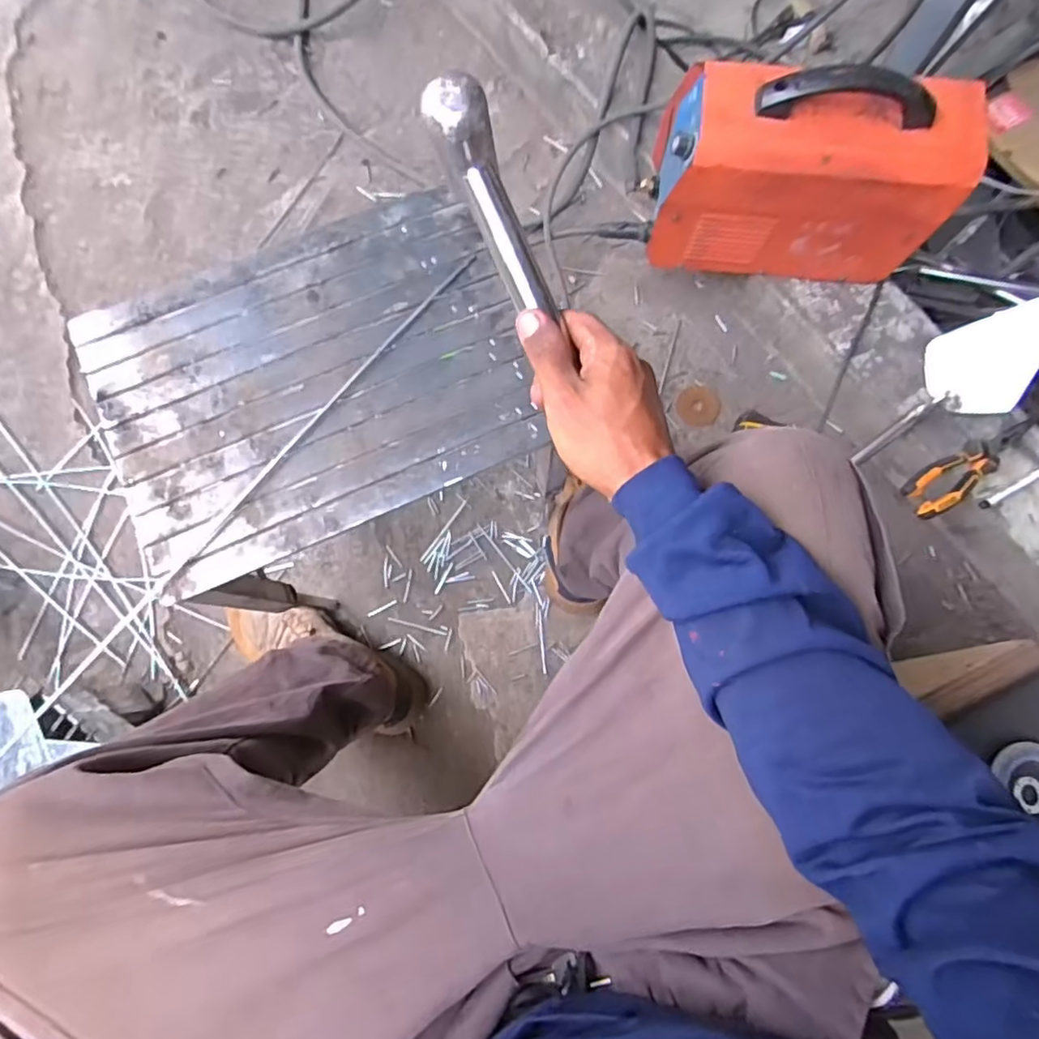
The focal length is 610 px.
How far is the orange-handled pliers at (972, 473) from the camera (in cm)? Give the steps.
Edges: (911, 504), (1030, 424)
True size parallel to the image plane: about 18.4 cm
Apparent size = sqrt((1030 - 911)^2 + (504 - 424)^2) = 143 px
Distance = focal length * true size / apparent size = 610 * 18.4 / 143 = 78.5 cm
